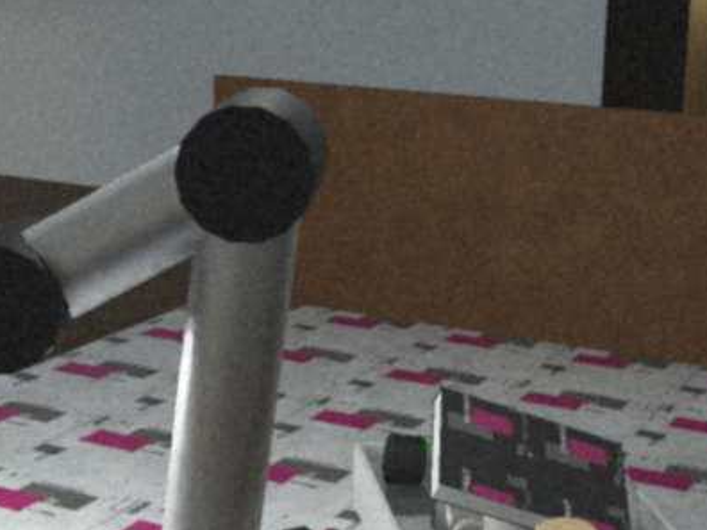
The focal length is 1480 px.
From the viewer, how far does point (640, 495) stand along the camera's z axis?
1.663 metres

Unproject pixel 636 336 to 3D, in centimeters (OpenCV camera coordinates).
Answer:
(46.8, 11.8, 243.7)

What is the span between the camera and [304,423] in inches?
82.69

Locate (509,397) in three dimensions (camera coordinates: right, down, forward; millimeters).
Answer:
(236, 200, 2230)

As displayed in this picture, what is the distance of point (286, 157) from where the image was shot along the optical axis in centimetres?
98.1

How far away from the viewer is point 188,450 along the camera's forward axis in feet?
3.469

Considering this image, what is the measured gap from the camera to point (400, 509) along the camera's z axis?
179.7cm

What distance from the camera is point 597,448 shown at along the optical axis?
1.643m

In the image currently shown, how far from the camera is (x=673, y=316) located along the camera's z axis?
94.48 inches

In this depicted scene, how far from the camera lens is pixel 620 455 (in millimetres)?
1648

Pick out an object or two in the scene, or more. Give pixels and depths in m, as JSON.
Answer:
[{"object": "book", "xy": [525, 468], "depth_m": 1.577}]
